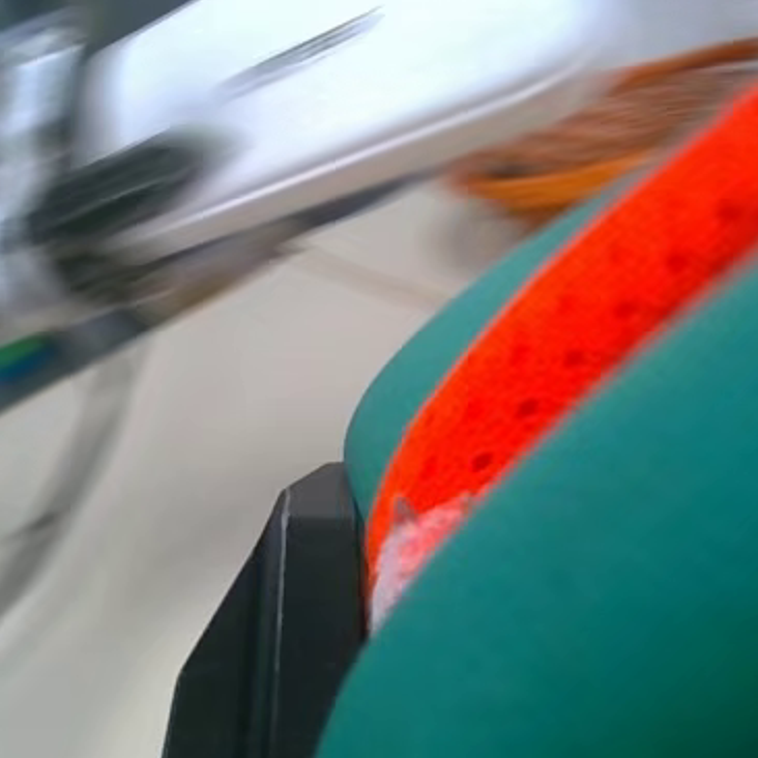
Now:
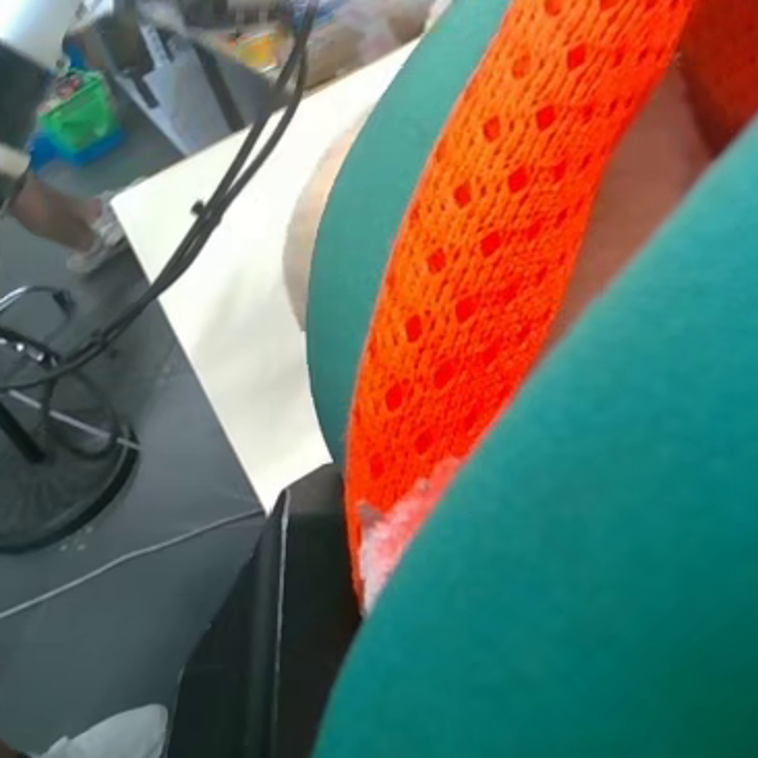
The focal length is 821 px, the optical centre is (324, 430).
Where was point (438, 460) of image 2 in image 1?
moved
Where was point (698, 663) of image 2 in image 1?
on the gripper
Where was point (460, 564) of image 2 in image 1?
moved
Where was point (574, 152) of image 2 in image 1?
moved
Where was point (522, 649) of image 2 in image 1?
moved
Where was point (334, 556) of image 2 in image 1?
on the gripper
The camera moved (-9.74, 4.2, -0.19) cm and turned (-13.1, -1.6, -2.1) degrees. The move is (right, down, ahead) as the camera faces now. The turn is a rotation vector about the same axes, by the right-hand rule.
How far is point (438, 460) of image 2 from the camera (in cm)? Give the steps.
Match in image 1: it moved, so can't triangulate
Depth by eye ≈ 6.5 cm
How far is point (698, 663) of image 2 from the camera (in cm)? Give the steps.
Match in image 1: it moves with the camera, so can't triangulate
Depth by eye ≈ 4.7 cm
